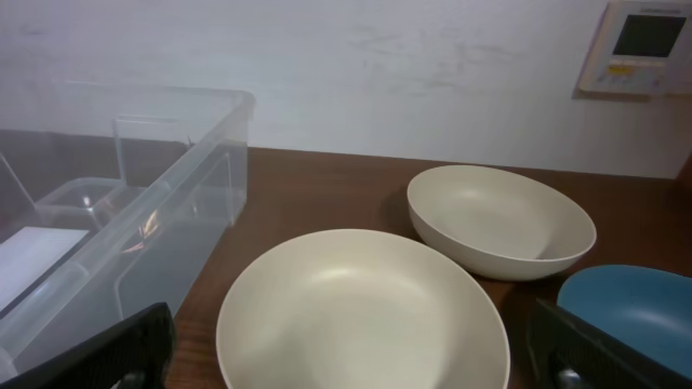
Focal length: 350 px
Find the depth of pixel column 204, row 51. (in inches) 22.0 in
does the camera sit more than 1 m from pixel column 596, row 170 no
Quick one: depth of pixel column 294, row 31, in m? 0.535 m
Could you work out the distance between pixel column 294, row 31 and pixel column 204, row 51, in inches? 5.9 in
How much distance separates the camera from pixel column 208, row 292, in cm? 32.7 cm
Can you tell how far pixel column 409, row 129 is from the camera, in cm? 59.7 cm
